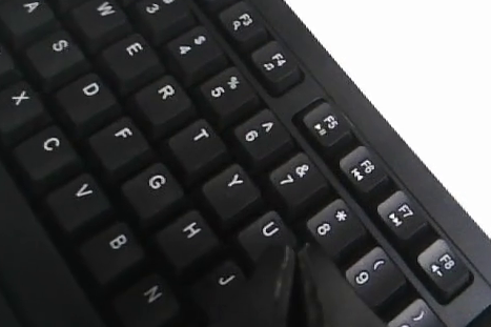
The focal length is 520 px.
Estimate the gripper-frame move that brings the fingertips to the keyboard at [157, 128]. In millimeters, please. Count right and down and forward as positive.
-43, -27, +58

